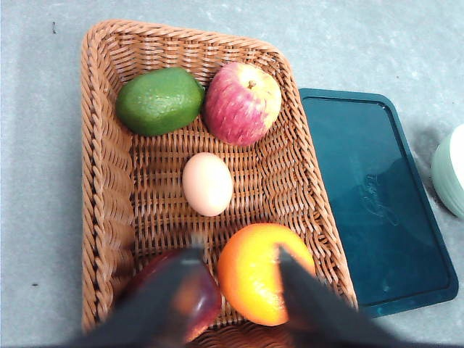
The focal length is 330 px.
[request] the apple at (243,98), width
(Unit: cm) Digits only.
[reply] 7
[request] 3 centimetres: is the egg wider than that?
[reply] Yes.
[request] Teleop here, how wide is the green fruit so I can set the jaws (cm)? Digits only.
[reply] 5
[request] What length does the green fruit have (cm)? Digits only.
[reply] 8
